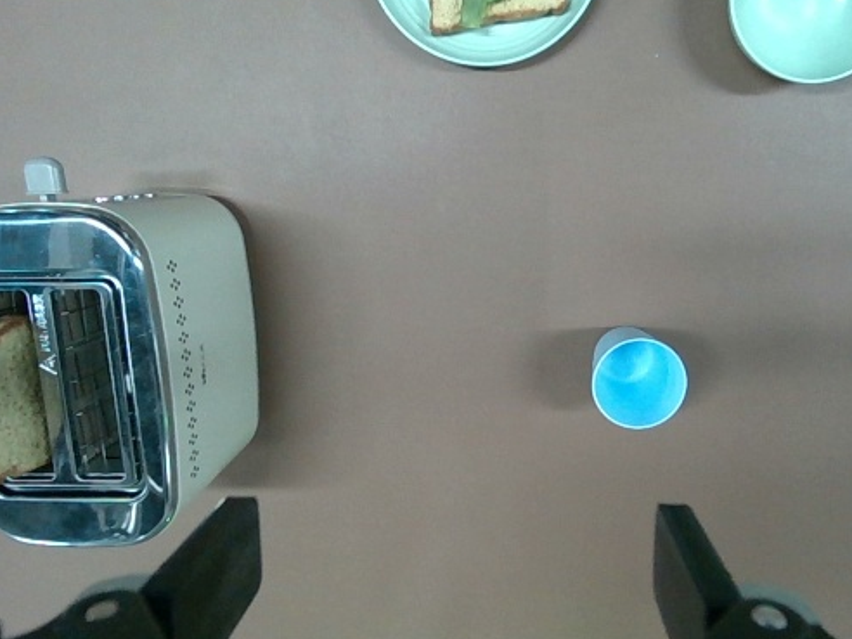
[request] Side offset from my fingertips to the toaster near (132, 288) in inches? Positive means right.
[reply] -9.5
[request] Along the direction of approach, how far does the toaster near (132, 288) lie ahead of the tips in inches?
[reply] 11.6
[request] What is the vertical displacement of the toaster near (132, 288) from the gripper axis in the tool frame in inches? Count down as positive.
[reply] -1.4
